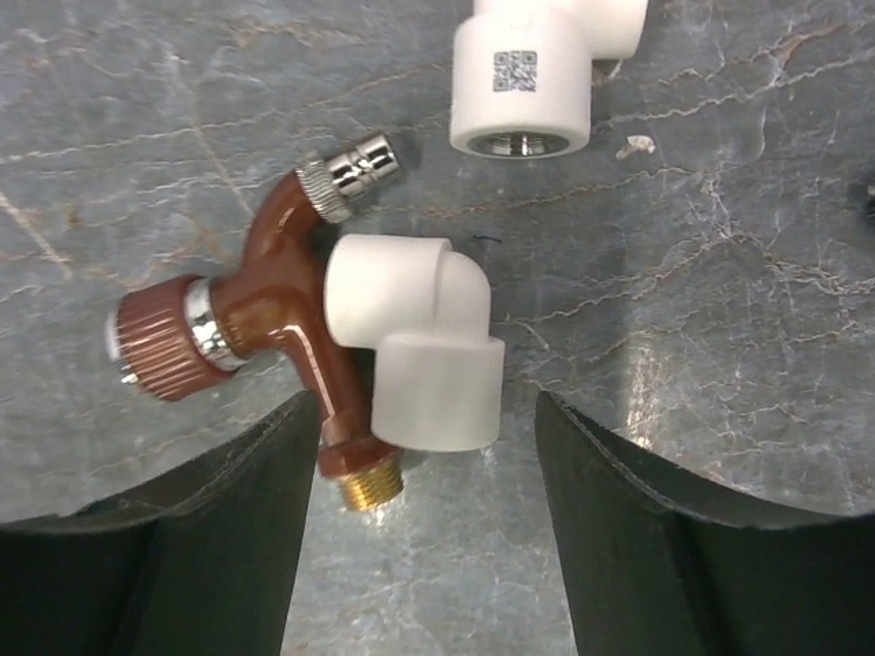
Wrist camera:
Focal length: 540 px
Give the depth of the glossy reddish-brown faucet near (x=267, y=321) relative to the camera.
About 161mm.
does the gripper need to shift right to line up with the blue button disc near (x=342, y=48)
Not found.
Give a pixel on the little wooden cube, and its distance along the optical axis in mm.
Not in this picture.
